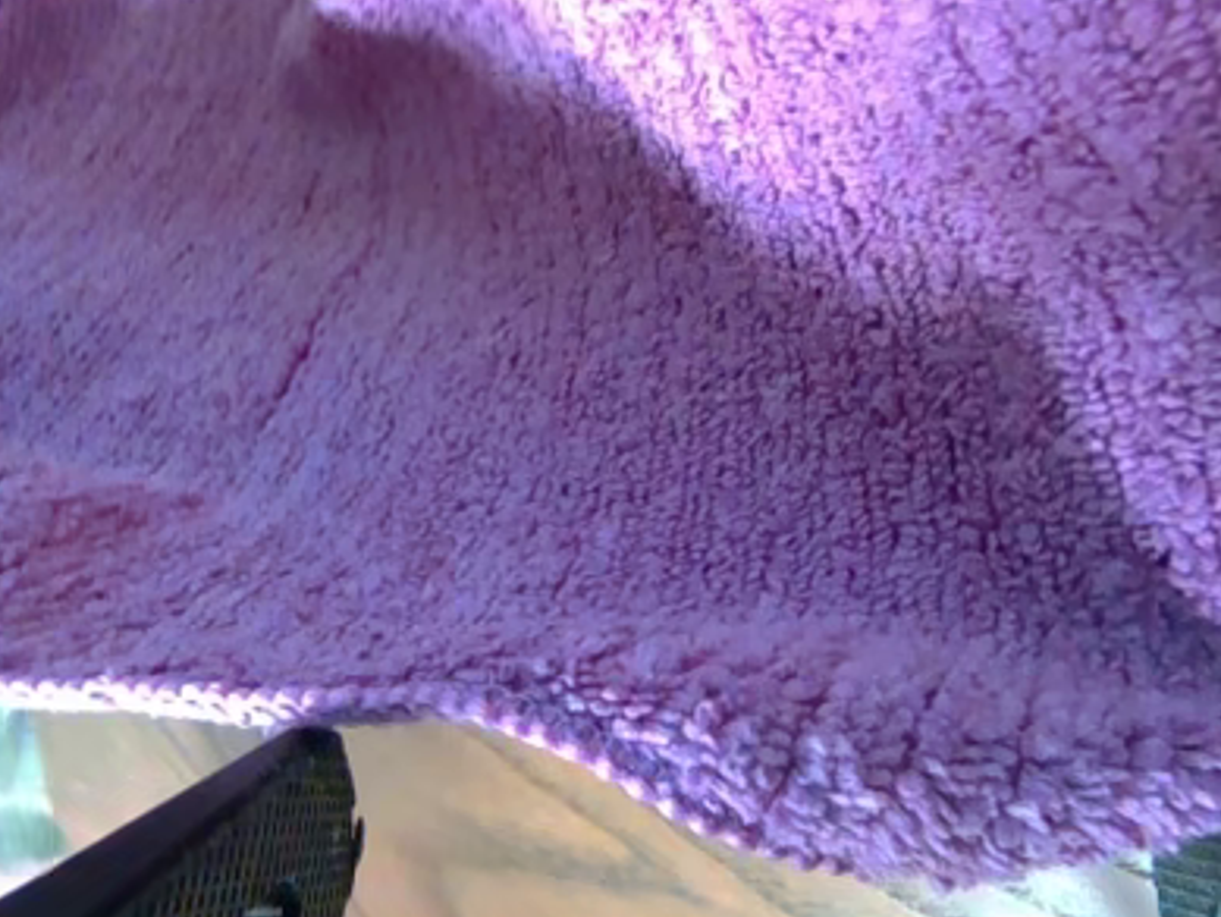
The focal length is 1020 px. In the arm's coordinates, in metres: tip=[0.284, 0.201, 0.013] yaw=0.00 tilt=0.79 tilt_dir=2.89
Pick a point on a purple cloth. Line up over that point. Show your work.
Purple cloth: at (745, 331)
Where the gripper would land: (920, 700)
Error right in the picture ~ -0.023 m
Error up in the picture ~ 0.039 m
Picture right, in the arm's axes = (cos(yaw), sin(yaw)) = (cos(0.00), sin(0.00)) = (1.000, 0.000)
Picture up, in the arm's axes = (-sin(yaw), cos(yaw)) = (0.000, 1.000)
Move = error right * picture right + error up * picture up = -0.023 * (1.000, 0.000) + 0.039 * (0.000, 1.000) = (-0.023, 0.039) m
Goal = tip + move = (0.284, 0.201) + (-0.023, 0.039) = (0.261, 0.240) m
Distance to move = sqrt((-0.023)**2 + 0.039**2) = 0.045 m
Lined up before moving (within 0.02 m)? 0.045 >= 0.02, so no
